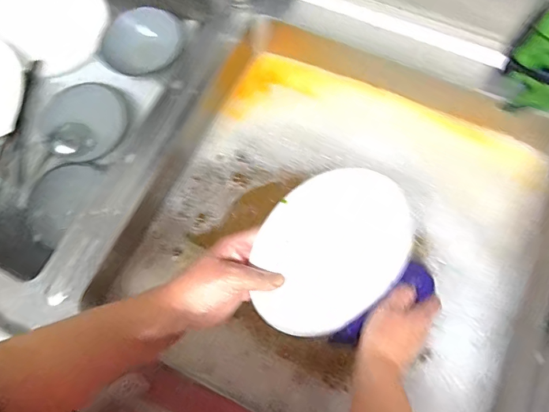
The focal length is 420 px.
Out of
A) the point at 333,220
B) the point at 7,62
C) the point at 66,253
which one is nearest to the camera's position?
the point at 333,220

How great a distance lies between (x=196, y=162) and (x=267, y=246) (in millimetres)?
282

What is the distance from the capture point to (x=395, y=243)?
1.588 ft

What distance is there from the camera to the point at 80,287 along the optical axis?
50.6 cm

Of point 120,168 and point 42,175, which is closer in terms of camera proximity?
point 120,168

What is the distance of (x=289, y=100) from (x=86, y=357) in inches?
18.95

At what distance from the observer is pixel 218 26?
0.646 meters

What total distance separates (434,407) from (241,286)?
0.322m

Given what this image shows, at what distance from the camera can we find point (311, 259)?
1.476ft

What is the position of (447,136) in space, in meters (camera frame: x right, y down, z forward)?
(0.269, -0.108, 0.663)

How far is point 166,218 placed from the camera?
0.626 meters

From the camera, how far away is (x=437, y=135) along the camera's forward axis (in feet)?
2.187

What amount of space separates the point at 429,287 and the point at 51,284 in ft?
1.534

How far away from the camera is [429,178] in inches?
26.02

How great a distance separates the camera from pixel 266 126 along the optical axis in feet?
2.212

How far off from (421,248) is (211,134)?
0.359m

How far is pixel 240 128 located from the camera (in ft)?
2.195

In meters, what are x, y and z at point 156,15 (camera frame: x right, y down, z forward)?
(-0.191, -0.308, 0.671)

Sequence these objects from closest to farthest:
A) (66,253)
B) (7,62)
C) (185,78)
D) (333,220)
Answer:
(333,220) < (66,253) < (185,78) < (7,62)

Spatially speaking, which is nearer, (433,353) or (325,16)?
(433,353)

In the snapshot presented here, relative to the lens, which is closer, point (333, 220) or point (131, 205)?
point (333, 220)

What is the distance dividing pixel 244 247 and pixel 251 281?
0.035 metres

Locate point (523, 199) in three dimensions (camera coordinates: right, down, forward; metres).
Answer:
(0.352, -0.009, 0.607)
